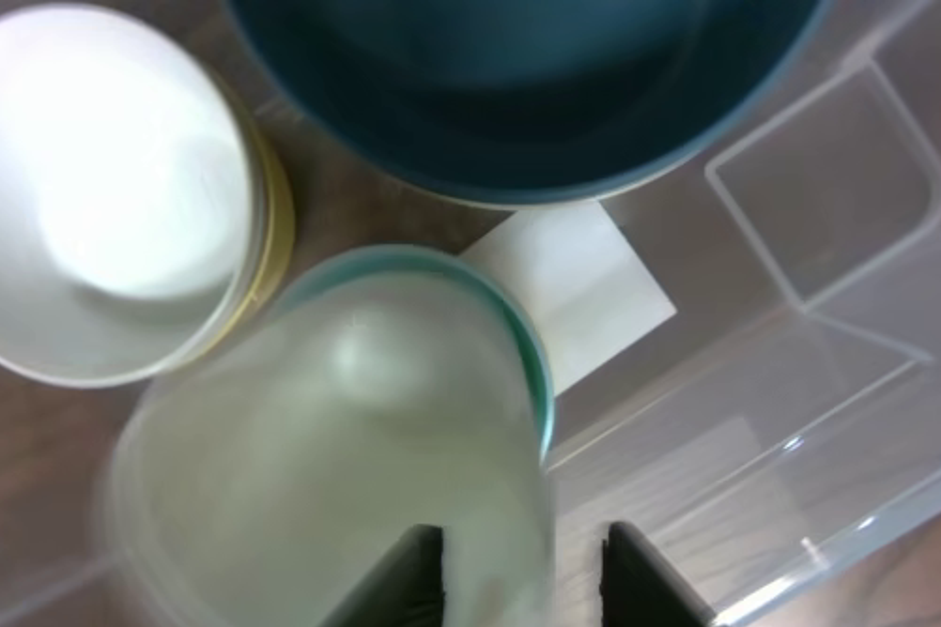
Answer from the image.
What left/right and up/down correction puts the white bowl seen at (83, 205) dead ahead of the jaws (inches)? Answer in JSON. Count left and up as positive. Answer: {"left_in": 6.6, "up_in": 0.6}
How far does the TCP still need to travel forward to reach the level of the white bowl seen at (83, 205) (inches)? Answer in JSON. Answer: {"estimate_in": 6.5}
